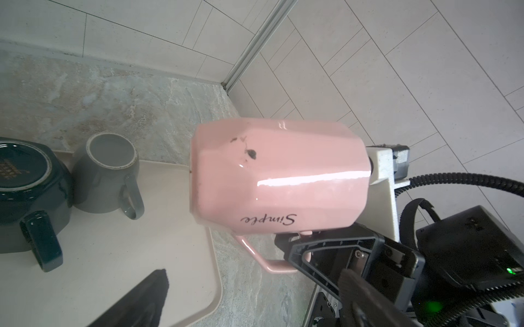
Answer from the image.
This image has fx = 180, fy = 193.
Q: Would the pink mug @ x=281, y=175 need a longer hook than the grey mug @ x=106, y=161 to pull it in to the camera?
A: no
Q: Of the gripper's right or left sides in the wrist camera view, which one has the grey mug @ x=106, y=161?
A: left
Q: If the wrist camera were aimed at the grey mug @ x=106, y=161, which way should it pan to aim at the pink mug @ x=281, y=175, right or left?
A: right
